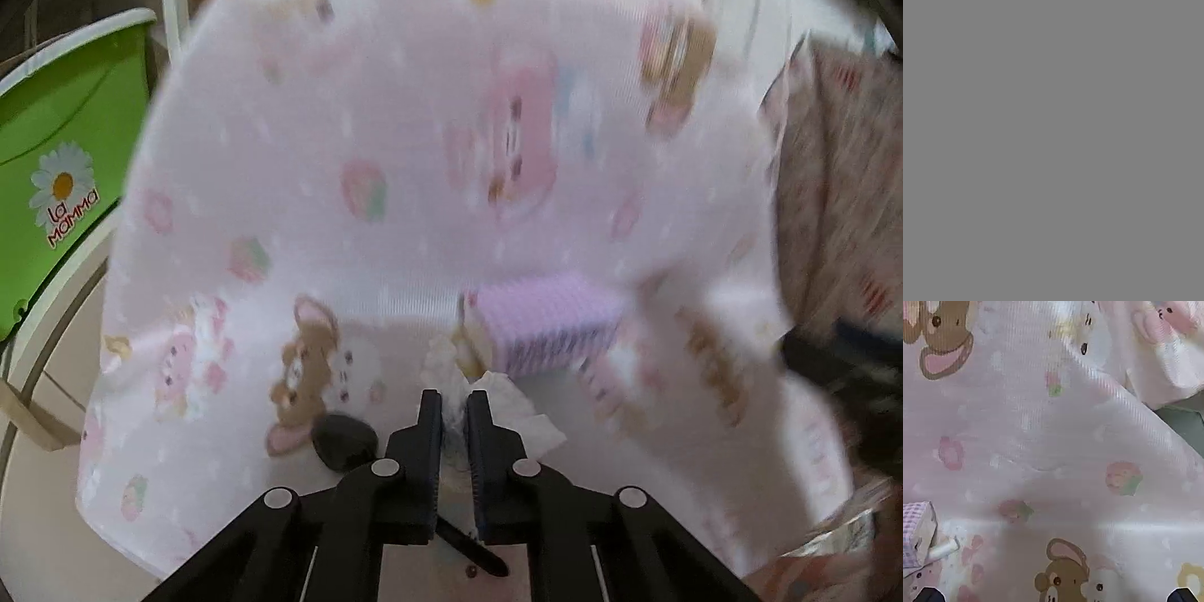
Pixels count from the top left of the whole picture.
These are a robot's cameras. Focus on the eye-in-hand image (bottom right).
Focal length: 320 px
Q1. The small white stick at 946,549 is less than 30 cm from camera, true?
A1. yes

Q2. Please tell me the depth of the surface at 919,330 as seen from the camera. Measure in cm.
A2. about 15.9 cm

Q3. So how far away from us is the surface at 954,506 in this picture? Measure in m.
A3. about 0.232 m

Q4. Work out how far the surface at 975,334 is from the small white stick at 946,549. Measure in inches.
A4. about 6.0 in

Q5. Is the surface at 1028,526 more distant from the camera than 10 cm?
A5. yes

